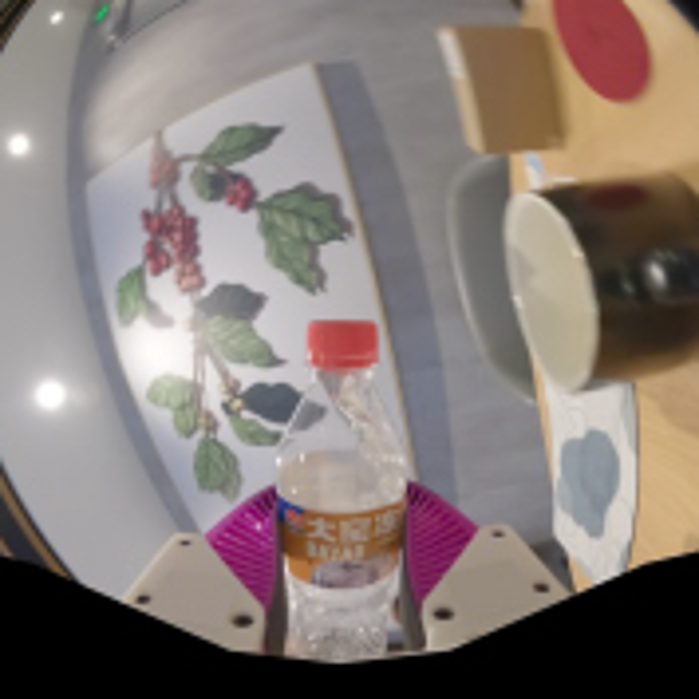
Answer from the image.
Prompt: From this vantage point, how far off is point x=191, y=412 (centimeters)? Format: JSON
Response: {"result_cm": 138.1}

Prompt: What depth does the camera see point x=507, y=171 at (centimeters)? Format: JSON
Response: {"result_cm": 63.6}

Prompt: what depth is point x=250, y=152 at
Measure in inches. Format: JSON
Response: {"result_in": 41.5}

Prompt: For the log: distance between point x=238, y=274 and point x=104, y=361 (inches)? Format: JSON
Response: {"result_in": 37.8}

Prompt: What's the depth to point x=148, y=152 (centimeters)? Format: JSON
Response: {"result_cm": 109.4}

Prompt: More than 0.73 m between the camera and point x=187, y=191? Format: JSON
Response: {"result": true}

